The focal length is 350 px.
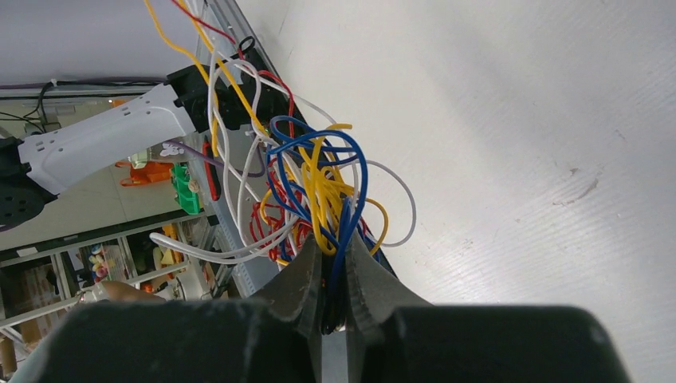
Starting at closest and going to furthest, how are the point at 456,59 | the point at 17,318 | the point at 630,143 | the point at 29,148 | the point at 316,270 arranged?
the point at 316,270 < the point at 630,143 < the point at 456,59 < the point at 29,148 < the point at 17,318

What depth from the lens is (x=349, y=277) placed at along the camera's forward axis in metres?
0.092

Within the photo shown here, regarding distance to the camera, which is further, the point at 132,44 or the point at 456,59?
the point at 132,44

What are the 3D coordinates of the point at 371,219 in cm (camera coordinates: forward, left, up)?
(43.8, -4.8, -3.4)

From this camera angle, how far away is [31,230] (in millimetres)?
2299

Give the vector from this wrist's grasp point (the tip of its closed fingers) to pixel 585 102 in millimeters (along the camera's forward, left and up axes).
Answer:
(87, -178, 81)

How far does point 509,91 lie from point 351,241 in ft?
0.747

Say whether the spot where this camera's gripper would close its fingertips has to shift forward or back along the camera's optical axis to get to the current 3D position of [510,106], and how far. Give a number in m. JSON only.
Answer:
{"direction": "forward", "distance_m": 0.127}

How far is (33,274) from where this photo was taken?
2.296 meters

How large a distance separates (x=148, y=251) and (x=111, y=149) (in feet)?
8.212

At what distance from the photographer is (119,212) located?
8.527 ft

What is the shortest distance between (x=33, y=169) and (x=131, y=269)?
245.7cm

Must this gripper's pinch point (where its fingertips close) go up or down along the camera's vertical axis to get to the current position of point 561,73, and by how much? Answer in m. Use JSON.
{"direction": "up", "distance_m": 0.103}

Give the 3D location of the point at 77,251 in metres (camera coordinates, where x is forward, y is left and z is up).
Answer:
(2.435, 1.825, -0.425)

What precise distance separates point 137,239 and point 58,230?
48.6cm

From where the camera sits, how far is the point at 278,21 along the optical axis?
505 mm

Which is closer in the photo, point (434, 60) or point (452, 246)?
point (434, 60)

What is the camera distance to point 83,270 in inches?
94.80

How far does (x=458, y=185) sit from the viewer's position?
329 mm

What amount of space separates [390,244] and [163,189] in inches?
110.46

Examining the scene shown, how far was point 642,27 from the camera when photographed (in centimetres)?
20.7

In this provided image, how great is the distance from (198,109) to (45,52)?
0.405 m

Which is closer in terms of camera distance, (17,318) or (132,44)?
(132,44)

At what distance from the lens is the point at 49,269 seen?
2344 mm

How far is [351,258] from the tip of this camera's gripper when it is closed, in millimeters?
44

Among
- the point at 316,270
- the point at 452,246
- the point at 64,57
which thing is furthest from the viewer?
the point at 64,57

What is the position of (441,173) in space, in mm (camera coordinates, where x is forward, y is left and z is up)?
(342, -107, 19)
